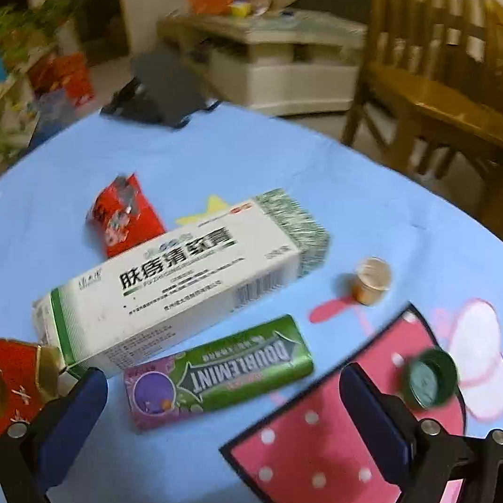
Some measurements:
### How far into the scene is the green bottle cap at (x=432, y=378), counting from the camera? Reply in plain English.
The distance between the lens and the green bottle cap at (x=432, y=378) is 11.4cm.

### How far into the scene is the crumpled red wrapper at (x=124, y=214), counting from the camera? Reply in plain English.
The distance between the lens and the crumpled red wrapper at (x=124, y=214) is 16.7cm.

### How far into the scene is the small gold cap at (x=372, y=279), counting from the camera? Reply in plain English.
The distance between the lens and the small gold cap at (x=372, y=279) is 14.0cm.

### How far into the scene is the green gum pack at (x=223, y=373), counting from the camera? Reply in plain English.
The distance between the lens and the green gum pack at (x=223, y=373) is 12.1cm.

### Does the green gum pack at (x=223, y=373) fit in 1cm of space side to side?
nope

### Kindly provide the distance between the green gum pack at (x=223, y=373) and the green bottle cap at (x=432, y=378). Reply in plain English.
The segment joining the green gum pack at (x=223, y=373) and the green bottle cap at (x=432, y=378) has a length of 10.8cm.

